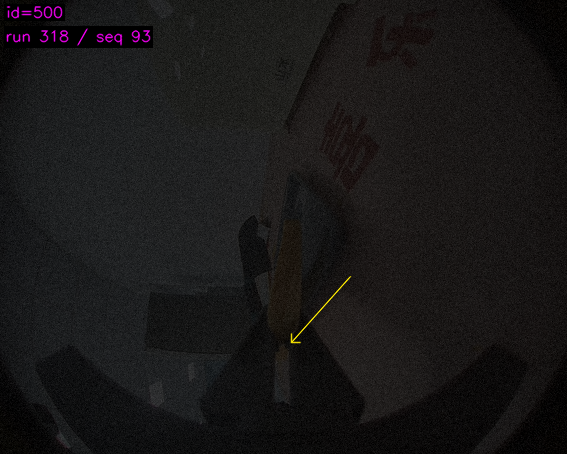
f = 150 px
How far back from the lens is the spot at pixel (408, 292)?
~4.2cm.
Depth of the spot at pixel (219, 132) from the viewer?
~35.7cm.
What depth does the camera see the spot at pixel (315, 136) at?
~11.2cm.
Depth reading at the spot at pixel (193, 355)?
~82.8cm.
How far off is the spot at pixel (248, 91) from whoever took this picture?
~12.4cm.
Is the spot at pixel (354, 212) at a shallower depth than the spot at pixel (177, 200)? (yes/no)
Yes.
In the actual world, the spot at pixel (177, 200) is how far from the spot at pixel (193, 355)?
~112.4cm.
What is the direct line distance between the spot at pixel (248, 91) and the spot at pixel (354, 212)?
~15.9cm.
